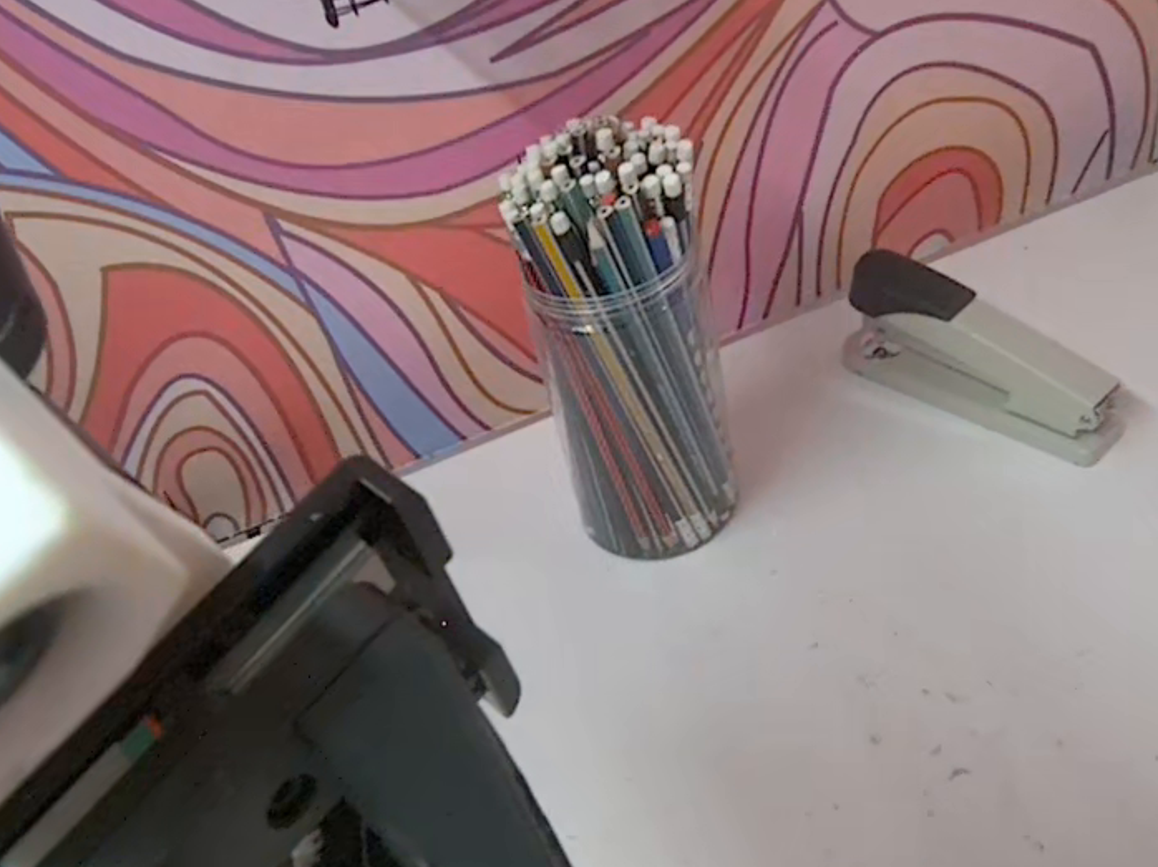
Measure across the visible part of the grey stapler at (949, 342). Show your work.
Actual size ≈ 14.3 cm
Opposite edges: (855, 304), (1122, 414)
Size in pixels = sqrt((1122 - 855)^2 + (414 - 304)^2) = 289 px
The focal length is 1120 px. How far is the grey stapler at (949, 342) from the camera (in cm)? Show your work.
Distance = focal length * actual size / size in pixels = 1120 * 14.3 / 289 = 55.4 cm
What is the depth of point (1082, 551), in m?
0.507
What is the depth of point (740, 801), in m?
0.463
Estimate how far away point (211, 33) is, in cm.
57.9
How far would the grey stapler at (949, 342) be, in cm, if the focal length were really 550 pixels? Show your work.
Distance = focal length * actual size / size in pixels = 550 * 14.3 / 289 = 27.2 cm
